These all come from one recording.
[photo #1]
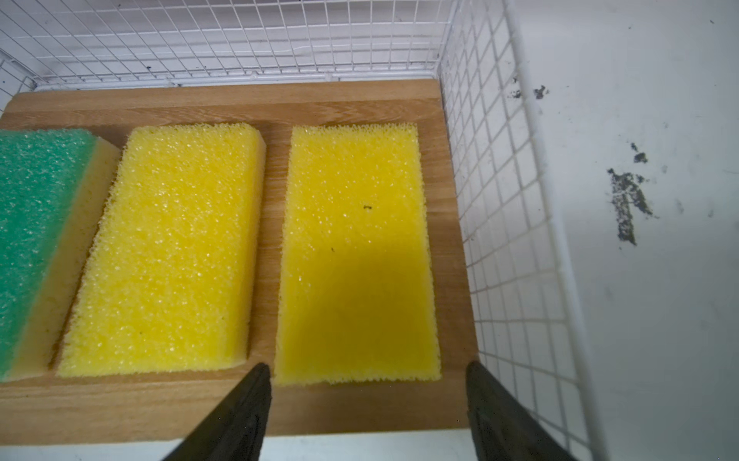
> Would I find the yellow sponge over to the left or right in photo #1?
Left
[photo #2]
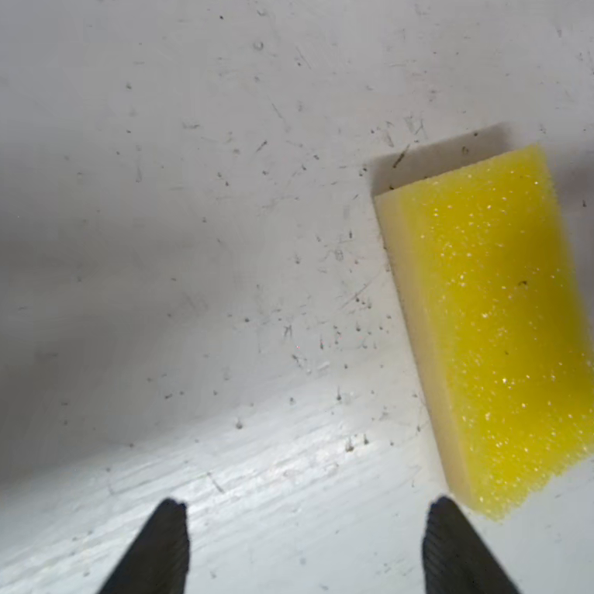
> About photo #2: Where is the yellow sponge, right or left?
Right
